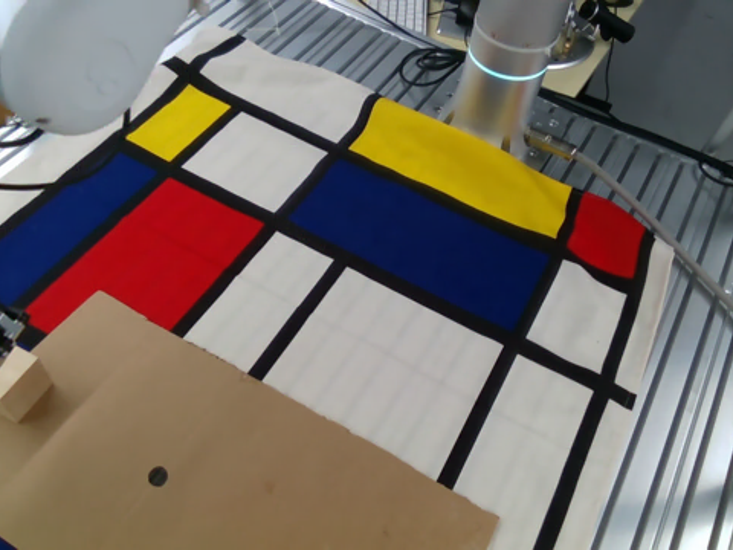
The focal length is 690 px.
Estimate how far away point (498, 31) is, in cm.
97.1
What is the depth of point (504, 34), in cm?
96.9
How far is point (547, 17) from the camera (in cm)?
94.2
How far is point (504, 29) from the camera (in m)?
0.964
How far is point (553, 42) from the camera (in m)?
0.991
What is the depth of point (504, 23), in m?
0.958
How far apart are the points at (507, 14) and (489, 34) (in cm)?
4.5
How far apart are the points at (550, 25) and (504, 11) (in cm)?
6.7
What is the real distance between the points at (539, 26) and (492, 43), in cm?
7.1
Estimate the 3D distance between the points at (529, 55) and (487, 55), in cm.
6.0
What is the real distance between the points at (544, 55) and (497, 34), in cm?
8.0
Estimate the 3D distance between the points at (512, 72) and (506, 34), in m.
0.061
